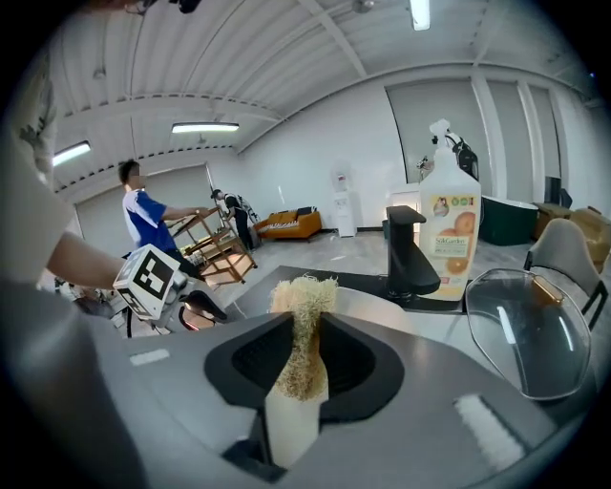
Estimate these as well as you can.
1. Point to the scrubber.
x=305, y=291
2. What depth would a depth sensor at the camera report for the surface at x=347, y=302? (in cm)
The distance from the camera to the surface at x=347, y=302 is 28.4 centimeters.
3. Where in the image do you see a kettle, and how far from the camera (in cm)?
I can't find the kettle in this picture.
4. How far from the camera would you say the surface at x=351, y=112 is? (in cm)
In this image, the depth of the surface at x=351, y=112 is roughly 191.5 centimeters.
